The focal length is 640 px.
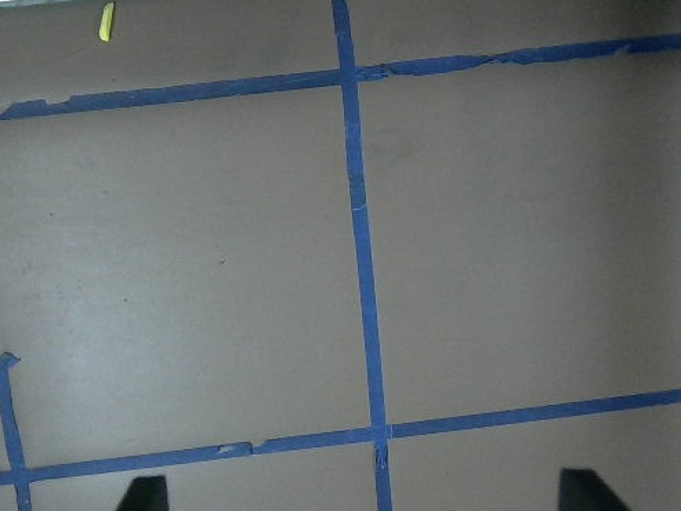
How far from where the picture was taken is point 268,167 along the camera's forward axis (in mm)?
416

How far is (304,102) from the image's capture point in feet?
1.353

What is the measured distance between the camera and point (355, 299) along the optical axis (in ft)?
1.424

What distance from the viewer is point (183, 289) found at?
0.422 meters

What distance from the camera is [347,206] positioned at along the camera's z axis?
0.424 m

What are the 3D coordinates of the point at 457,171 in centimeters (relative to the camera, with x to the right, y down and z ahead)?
(7.8, -5.6, 42.8)

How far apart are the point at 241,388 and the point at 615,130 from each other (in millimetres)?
306

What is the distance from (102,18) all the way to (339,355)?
263 millimetres

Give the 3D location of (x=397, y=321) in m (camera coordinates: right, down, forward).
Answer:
(0.039, 0.045, 0.439)

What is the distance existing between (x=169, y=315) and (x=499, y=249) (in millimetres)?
227

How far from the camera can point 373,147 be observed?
42.0 centimetres

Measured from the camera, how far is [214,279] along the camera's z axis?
423mm

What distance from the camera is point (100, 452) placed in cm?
43.3

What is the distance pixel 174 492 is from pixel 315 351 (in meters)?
0.141

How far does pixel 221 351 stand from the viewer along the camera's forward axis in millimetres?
431

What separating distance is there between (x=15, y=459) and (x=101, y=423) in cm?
6.4

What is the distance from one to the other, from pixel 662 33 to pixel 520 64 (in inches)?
3.80

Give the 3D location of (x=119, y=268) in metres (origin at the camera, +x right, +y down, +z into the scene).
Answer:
(-0.146, 0.009, 0.416)
